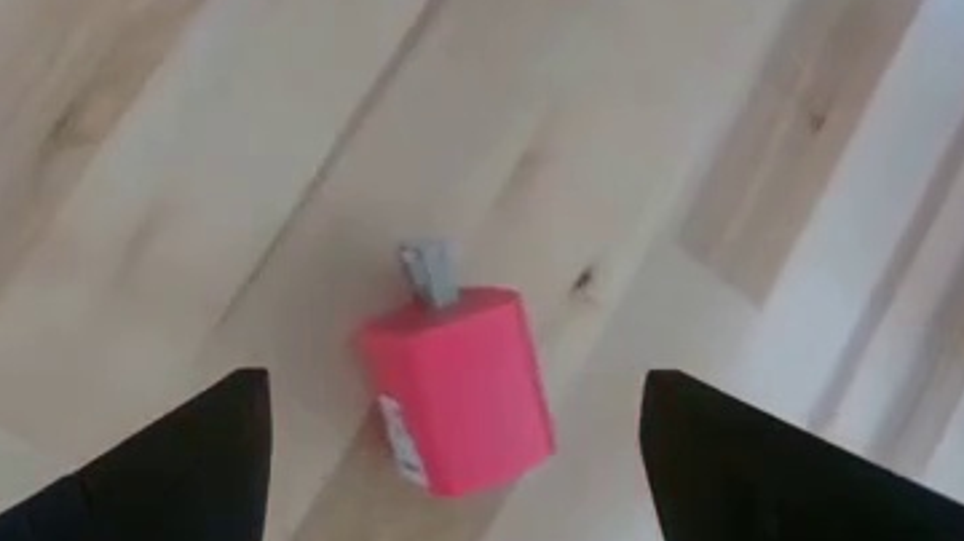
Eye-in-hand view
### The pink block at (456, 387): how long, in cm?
6cm

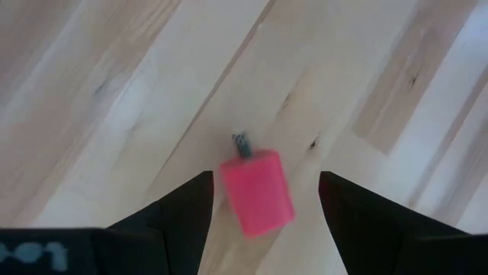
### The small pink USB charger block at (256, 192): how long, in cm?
6cm

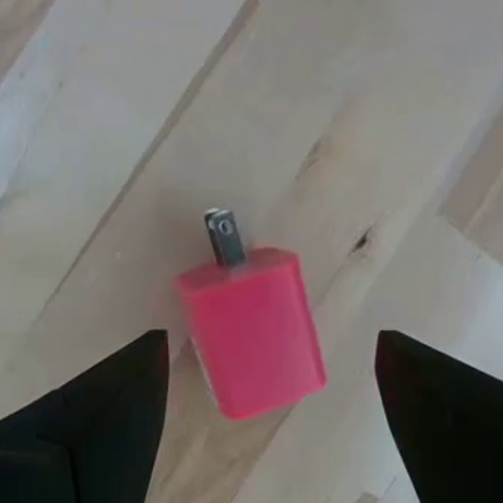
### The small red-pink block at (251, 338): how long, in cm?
6cm

